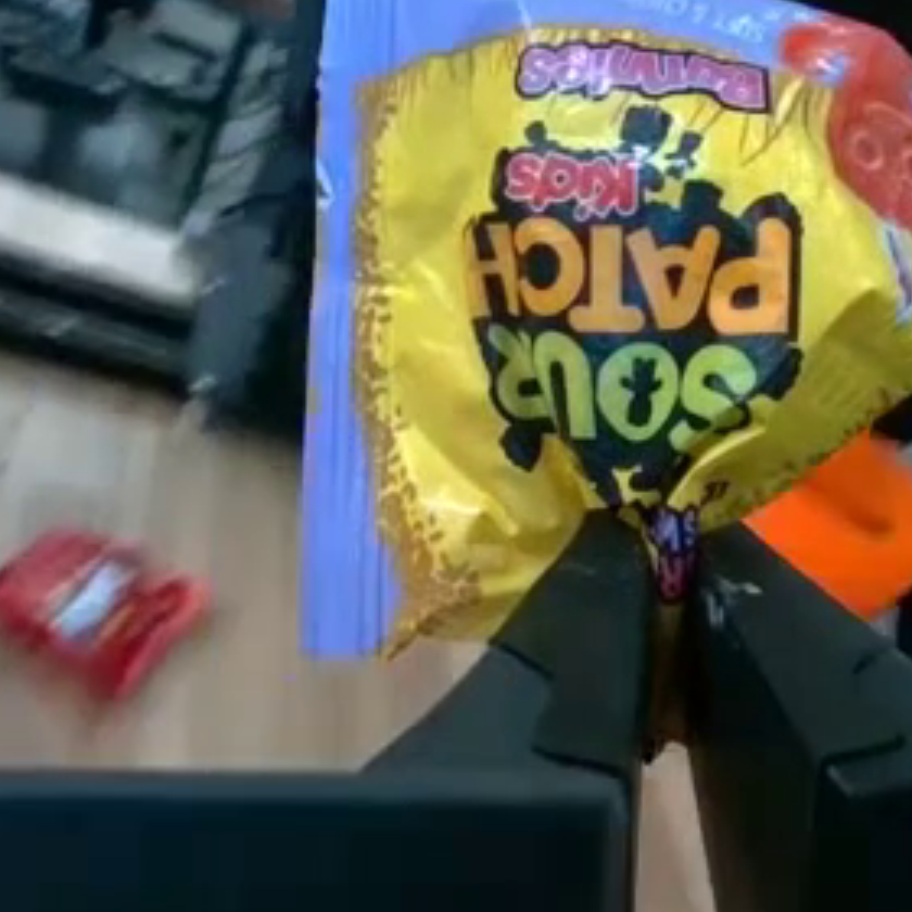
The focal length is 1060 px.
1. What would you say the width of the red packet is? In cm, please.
6.9
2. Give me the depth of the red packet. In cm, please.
41.1
